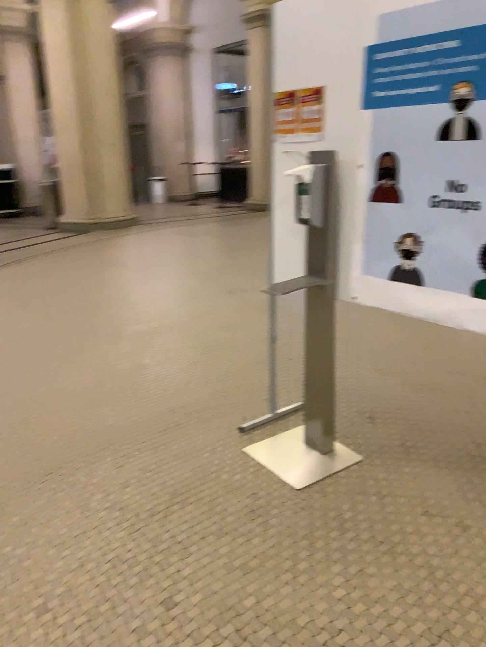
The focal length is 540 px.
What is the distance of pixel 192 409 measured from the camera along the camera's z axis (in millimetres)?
2965

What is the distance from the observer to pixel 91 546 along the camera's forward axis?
1.93 meters

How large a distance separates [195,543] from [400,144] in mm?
1609

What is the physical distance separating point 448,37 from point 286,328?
2.76 meters

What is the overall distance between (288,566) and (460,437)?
4.03 feet

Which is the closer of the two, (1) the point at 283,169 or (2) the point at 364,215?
(2) the point at 364,215

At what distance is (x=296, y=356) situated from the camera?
3703mm

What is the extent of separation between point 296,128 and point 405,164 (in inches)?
22.2

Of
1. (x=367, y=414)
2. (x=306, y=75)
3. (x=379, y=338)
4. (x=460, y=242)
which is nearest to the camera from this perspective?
(x=460, y=242)

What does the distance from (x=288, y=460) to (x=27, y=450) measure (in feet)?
4.12

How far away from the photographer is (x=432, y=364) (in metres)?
3.50

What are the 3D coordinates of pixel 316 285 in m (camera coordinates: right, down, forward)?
(0.31, -0.13, 2.24)

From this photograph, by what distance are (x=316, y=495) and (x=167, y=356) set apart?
1.79 m

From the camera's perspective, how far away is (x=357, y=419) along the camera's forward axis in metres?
2.79

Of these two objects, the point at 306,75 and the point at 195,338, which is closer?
the point at 306,75

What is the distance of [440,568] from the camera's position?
5.88 feet

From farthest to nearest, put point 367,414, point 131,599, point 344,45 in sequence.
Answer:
point 367,414 → point 344,45 → point 131,599

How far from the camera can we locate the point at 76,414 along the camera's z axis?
9.62 feet

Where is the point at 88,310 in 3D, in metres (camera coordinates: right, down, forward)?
(-1.37, -0.05, 4.81)

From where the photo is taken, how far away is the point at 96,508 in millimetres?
2146

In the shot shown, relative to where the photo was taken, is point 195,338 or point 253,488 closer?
point 253,488

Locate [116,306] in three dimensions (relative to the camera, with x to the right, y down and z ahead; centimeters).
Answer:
(-115, -10, 492)

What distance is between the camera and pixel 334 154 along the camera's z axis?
2.12 meters
